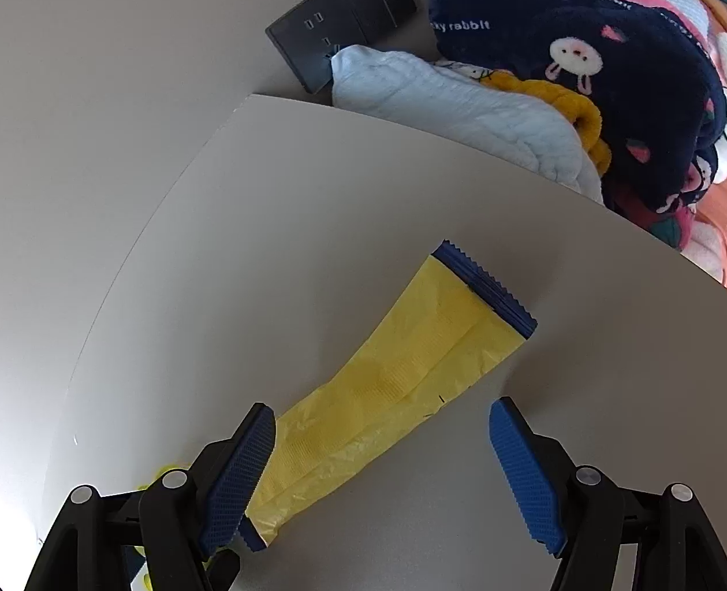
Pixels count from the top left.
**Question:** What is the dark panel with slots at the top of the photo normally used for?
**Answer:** It looks like a wall socket panel, which is used for plugging in electrical devices.

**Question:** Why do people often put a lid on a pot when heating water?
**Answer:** A lid keeps the heat in, so the water boils sooner.

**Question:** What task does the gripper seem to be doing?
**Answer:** It seems to be getting ready to pick up a yellow packet with dark blue ends from a pale surface.

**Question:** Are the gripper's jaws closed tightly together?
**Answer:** No, the jaws are wide apart.

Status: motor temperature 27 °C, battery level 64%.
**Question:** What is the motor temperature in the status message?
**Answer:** 27 °C

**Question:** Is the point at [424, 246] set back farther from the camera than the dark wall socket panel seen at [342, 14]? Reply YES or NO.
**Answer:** NO

